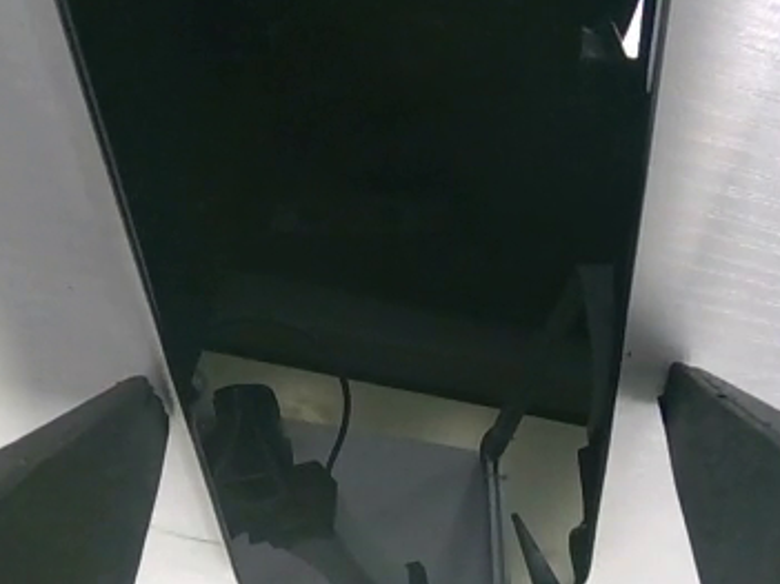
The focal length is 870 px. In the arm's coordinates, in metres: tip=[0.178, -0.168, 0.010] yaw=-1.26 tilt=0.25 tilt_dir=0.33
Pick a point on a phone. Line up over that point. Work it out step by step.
Phone: at (365, 52)
Where the gripper would land: (412, 387)
Gap right in the image ≈ -0.004 m
Gap up in the image ≈ 0.063 m
Image right, in the arm's axes = (cos(yaw), sin(yaw)) = (cos(-1.26), sin(-1.26)) = (0.306, -0.952)
Image up, in the arm's axes = (-sin(yaw), cos(yaw)) = (0.952, 0.306)
Move = gap right × image right + gap up × image up = -0.004 × (0.306, -0.952) + 0.063 × (0.952, 0.306) = (0.059, 0.023) m
Target = tip + move = (0.178, -0.168) + (0.059, 0.023) = (0.237, -0.145) m
Length of the move = √(0.059² + 0.023²) = 0.063 m
Lined up to begin with (within 0.02 m)? 0.063 ≥ 0.02, so no
